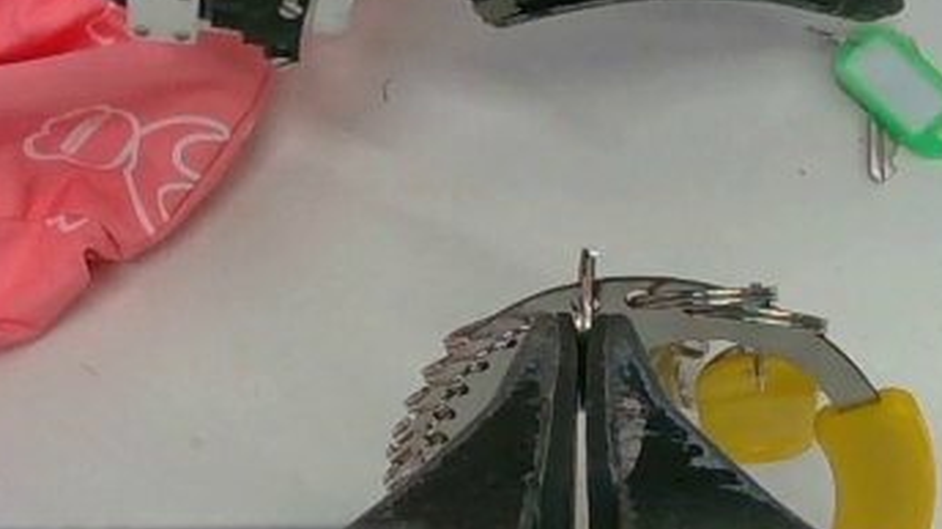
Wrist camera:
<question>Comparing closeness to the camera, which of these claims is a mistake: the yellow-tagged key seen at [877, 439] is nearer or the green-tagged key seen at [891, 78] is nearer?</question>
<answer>The green-tagged key is nearer</answer>
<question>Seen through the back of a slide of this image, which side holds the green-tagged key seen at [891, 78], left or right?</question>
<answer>Left</answer>
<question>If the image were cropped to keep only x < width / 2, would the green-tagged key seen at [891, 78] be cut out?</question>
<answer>Yes</answer>
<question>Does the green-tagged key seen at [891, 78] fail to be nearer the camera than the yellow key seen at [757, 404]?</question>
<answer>Yes</answer>
